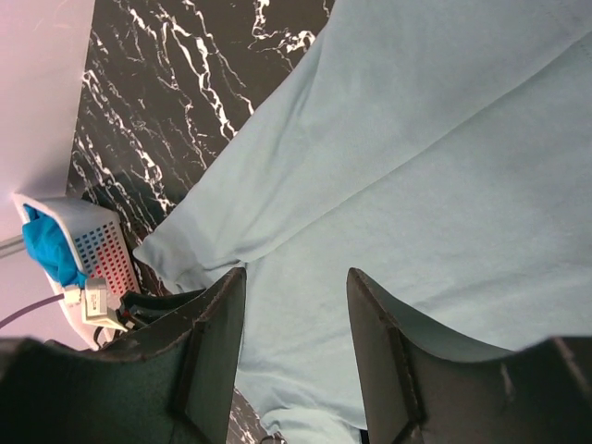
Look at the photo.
farther target (the point at (511, 89), the point at (314, 190)): the point at (314, 190)
the point at (442, 146)–the point at (367, 205) distance: 84 millimetres
spatial distance the point at (511, 89) to the point at (314, 190): 183 millimetres
the point at (367, 205) farther than the point at (511, 192) by: 78 millimetres
the point at (255, 262) to the point at (511, 192) straight line: 302 millimetres
the point at (255, 262) depth value: 460 millimetres
distance camera to the point at (540, 368): 36 millimetres
depth at the point at (442, 146): 261 millimetres
